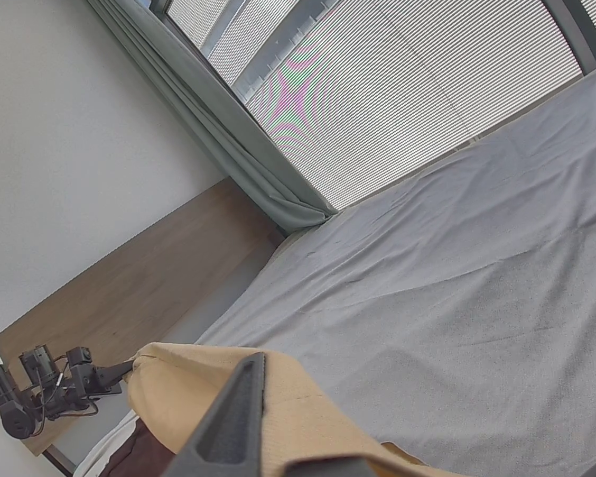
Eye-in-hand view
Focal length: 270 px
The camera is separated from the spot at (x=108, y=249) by 37.9 inches.
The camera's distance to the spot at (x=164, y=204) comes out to 46.8 inches.
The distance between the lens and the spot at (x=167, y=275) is 42.1 inches.
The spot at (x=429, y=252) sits 22.0 inches from the camera.
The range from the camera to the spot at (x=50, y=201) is 33.3 inches.
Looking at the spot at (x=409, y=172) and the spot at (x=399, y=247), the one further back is the spot at (x=409, y=172).
